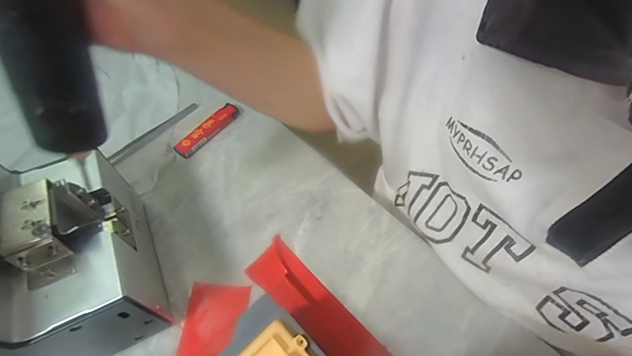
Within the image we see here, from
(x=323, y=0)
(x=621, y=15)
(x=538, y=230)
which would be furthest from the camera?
(x=323, y=0)

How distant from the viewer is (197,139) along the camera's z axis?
1.155 ft

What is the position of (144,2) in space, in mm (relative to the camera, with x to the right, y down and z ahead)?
(-79, -81, 156)

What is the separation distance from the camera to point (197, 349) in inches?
9.79

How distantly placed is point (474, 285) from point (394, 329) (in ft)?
0.241

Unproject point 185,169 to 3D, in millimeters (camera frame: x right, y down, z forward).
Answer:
(-132, -9, 343)

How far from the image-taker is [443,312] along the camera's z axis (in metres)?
0.266

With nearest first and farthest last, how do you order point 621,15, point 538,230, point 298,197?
point 621,15, point 538,230, point 298,197

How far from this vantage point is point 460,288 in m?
0.277

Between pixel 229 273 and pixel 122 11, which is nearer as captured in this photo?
pixel 122 11

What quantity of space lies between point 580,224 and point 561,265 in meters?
0.038

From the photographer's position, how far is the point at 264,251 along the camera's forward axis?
11.59 inches

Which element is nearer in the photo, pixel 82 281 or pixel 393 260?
pixel 82 281

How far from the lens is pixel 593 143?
164mm

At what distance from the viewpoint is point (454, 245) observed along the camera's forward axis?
0.912ft

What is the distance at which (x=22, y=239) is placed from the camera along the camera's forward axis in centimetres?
18.8

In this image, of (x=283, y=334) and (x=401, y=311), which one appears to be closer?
(x=283, y=334)

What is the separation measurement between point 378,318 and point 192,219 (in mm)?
184

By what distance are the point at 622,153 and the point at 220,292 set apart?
0.884 feet

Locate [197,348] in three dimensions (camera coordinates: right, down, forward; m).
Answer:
(-0.087, 0.126, 0.249)

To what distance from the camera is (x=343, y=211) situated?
31.6cm

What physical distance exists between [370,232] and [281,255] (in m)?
0.082

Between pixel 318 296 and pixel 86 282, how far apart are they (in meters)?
0.158
